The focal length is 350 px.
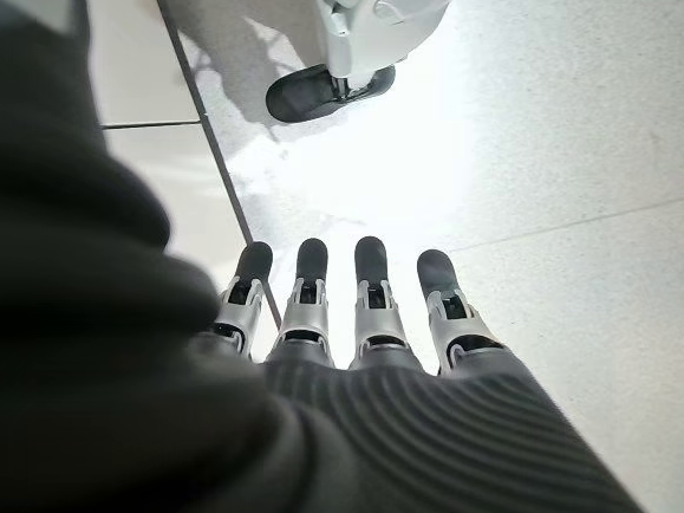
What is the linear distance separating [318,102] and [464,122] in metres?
0.213

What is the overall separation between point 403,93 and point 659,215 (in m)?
0.427

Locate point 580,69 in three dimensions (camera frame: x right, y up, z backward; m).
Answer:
(0.320, 0.253, -0.502)

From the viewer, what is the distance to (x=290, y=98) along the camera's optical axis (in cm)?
47.6

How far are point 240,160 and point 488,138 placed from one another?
36.7 centimetres

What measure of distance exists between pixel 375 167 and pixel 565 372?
497mm

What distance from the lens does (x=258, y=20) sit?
1.539 ft

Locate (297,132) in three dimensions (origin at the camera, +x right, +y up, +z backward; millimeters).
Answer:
(-68, 186, -524)

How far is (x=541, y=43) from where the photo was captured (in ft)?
1.609

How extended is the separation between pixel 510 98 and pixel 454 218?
7.03 inches

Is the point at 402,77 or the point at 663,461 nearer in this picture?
the point at 402,77

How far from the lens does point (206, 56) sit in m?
0.482

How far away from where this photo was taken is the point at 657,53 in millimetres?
495

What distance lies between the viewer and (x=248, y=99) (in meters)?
0.504

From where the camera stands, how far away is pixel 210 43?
0.477 meters

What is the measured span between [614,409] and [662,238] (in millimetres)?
325

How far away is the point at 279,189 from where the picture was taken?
1.817 ft

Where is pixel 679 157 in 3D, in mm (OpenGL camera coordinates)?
(481, 141, -538)

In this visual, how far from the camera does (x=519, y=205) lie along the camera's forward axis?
0.561m
